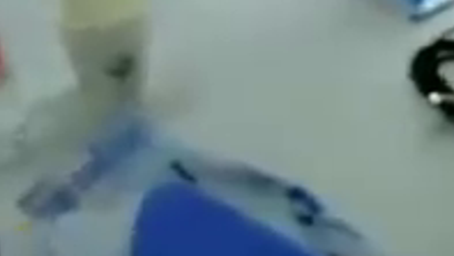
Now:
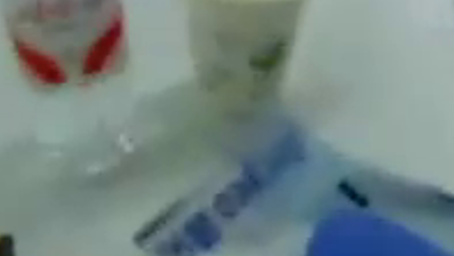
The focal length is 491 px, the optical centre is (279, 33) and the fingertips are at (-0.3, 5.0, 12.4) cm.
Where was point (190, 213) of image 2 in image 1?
[55, 185]
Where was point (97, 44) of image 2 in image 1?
out of view
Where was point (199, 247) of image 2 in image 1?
[61, 210]
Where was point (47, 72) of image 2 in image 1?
out of view
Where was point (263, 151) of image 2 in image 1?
[109, 139]
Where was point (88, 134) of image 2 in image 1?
out of view
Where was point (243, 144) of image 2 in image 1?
[97, 135]
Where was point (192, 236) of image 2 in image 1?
[57, 202]
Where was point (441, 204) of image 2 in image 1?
[255, 181]
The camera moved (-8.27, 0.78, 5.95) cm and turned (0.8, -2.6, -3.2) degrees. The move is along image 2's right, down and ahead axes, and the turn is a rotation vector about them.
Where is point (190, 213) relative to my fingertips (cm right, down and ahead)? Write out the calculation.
Same point in image 1: (55, 185)
Lens distortion: too large to triangulate
Depth: about 18.9 cm
Right of the camera: about -3.6 cm
Down from the camera: about 7.4 cm
From the fingertips = (right, down, depth) - fingertips = (-3.6, 7.4, 18.9) - (-0.3, 5.0, 12.4) = (-3.3, 2.4, 6.5) cm
Between the fingers? no
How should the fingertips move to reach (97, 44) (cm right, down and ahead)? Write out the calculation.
Same point in image 1: out of view, so can't triangulate
Depth: about 18.1 cm
Right of the camera: about -7.0 cm
Down from the camera: about 0.5 cm
From the fingertips = (right, down, depth) - fingertips = (-7.0, 0.5, 18.1) - (-0.3, 5.0, 12.4) = (-6.7, -4.5, 5.7) cm
Between the fingers? no
